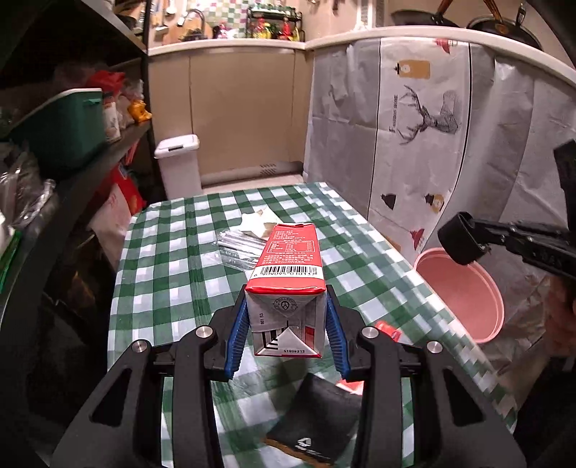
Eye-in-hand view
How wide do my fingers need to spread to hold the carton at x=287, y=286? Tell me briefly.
The carton at x=287, y=286 is approximately 3.7cm in width.
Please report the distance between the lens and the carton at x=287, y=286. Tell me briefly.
The depth of the carton at x=287, y=286 is 9.8cm.
